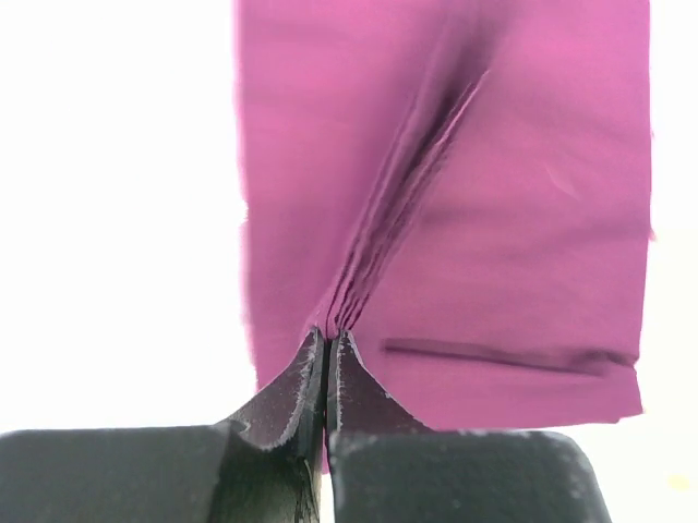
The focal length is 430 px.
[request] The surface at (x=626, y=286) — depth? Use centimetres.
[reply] around 28.1 cm
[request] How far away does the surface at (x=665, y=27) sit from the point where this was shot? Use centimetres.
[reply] around 27.1 cm
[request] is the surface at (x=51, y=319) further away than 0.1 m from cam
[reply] yes
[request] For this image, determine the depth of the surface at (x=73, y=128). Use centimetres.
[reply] around 25.0 cm
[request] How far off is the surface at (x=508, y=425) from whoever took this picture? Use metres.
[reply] around 0.271 m
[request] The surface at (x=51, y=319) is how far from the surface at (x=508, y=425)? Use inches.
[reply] around 11.6 in
